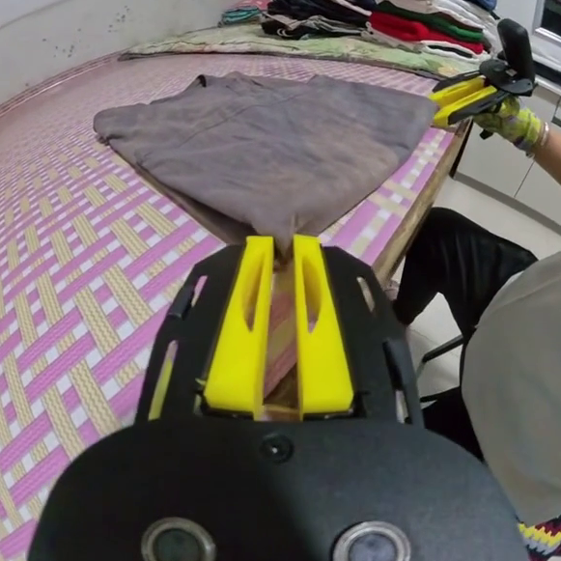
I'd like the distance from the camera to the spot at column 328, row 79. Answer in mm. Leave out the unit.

482

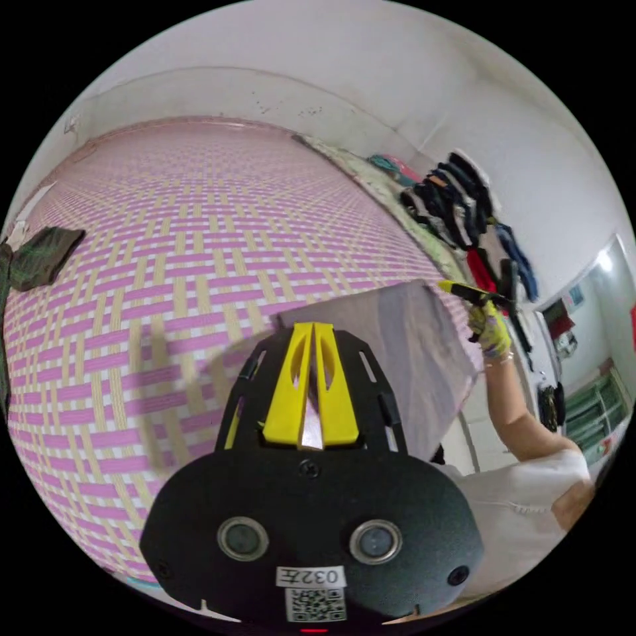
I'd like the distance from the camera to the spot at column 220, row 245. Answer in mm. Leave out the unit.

283

